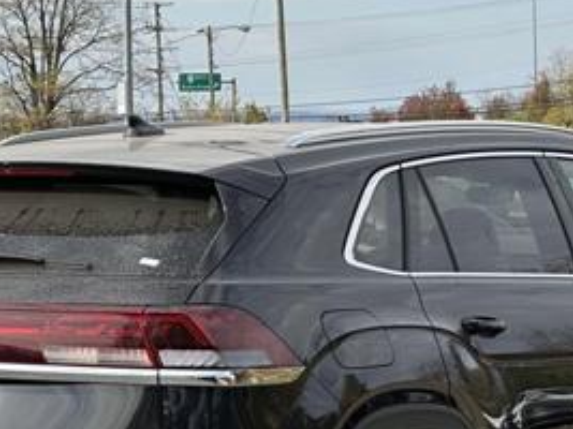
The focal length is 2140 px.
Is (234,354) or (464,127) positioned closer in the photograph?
(234,354)

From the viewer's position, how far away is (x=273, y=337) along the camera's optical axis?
5.46 meters

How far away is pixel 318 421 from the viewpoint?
5.50m

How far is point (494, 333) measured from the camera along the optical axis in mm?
6215

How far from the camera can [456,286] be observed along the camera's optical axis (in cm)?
617

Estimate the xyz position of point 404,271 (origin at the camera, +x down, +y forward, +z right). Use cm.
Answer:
(16, 604, 33)

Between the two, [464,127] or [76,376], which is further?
[464,127]

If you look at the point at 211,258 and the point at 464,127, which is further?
the point at 464,127

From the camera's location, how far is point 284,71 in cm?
6124

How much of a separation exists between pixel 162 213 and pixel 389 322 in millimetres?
690

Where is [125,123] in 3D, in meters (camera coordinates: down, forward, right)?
(-0.29, 6.85, -0.51)

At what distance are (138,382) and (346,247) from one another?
83 cm

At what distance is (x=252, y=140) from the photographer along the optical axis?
626 cm

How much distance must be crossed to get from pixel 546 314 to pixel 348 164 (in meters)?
0.82

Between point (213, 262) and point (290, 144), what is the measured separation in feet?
2.35

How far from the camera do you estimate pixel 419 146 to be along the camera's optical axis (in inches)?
252

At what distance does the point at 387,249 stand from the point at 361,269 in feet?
0.60

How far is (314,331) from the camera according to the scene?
558cm

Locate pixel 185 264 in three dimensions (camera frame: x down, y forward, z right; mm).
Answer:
(130, 5519, -259)

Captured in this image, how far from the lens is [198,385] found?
5.35 metres

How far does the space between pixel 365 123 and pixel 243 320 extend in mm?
1454
